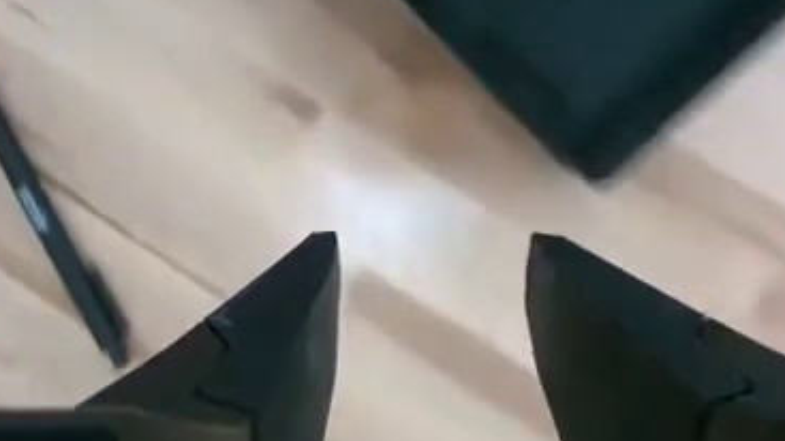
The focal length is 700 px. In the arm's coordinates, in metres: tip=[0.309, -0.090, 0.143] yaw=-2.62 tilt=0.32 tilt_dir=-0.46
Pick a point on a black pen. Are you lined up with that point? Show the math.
Black pen: at (41, 208)
Where the gripper would land: (483, 159)
Gap right in the picture ≈ -0.173 m
Gap up in the picture ≈ -0.023 m
Picture right, in the arm's axes = (cos(yaw), sin(yaw)) = (cos(-2.62), sin(-2.62)) = (-0.867, -0.498)
Picture up, in the arm's axes = (-sin(yaw), cos(yaw)) = (0.498, -0.867)
Move = gap right × picture right + gap up × picture up = -0.173 × (-0.867, -0.498) + (-0.023) × (0.498, -0.867) = (0.139, 0.106) m
Target = tip + move = (0.309, -0.090) + (0.139, 0.106) = (0.448, 0.016) m
Distance to move = √(0.139² + 0.106²) = 0.175 m
Lined up (within 0.02 m)? 0.175 ≥ 0.02, so no
